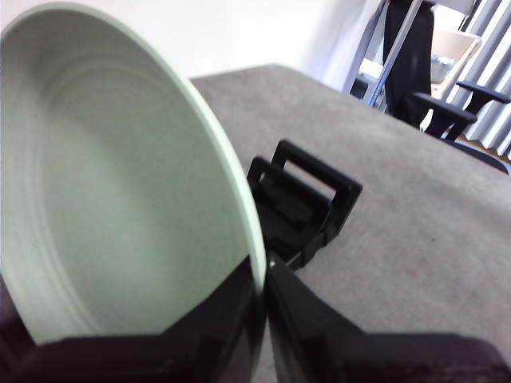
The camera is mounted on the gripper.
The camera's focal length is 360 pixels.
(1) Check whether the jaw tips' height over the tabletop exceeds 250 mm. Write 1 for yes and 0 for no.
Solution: 0
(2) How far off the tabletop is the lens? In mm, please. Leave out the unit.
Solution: 287
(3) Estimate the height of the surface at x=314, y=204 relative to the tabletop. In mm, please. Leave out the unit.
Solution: 62
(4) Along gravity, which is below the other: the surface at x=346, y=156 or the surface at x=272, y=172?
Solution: surface at x=346, y=156
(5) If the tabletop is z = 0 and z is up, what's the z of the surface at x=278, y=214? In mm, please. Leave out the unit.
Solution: 24
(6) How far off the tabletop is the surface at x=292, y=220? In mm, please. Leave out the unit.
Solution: 29
